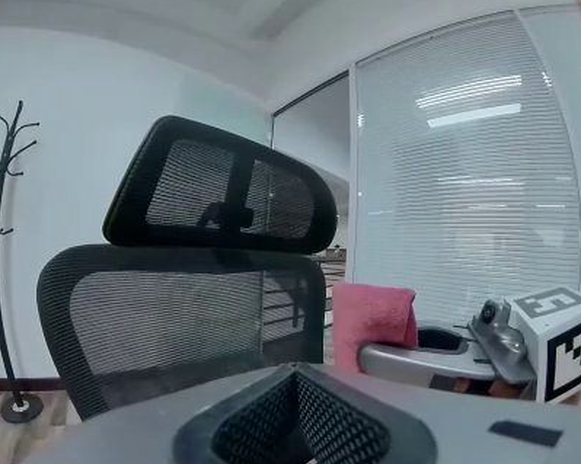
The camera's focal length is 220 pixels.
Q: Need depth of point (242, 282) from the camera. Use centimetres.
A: Depth: 39.2 cm.
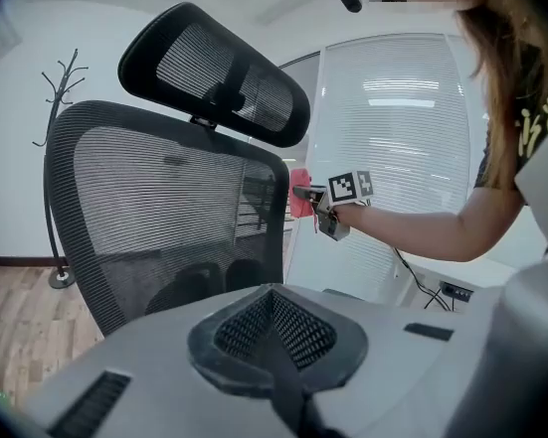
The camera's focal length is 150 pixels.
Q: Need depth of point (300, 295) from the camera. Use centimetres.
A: Depth: 8.9 cm.
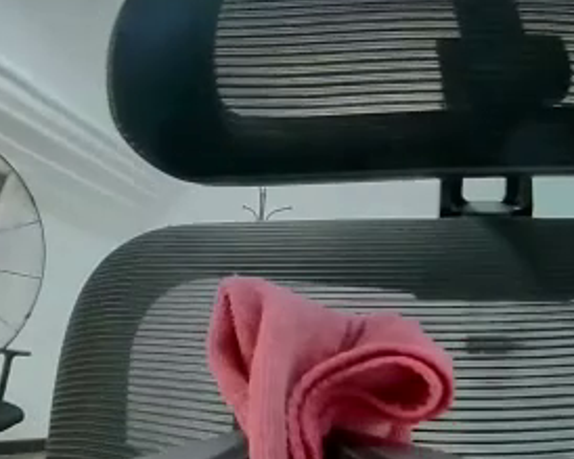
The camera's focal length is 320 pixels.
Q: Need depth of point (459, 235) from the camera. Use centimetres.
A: Depth: 16.0 cm.
